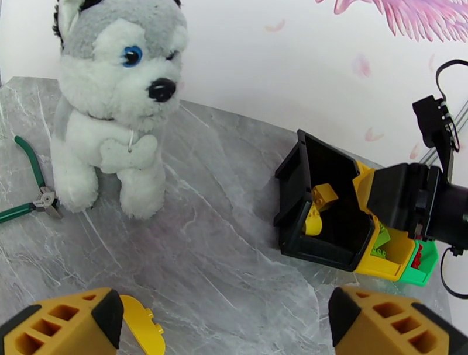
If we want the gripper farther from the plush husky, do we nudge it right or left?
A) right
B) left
A)
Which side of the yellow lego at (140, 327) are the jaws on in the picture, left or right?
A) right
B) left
A)
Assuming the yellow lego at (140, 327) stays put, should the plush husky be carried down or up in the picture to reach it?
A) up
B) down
B)
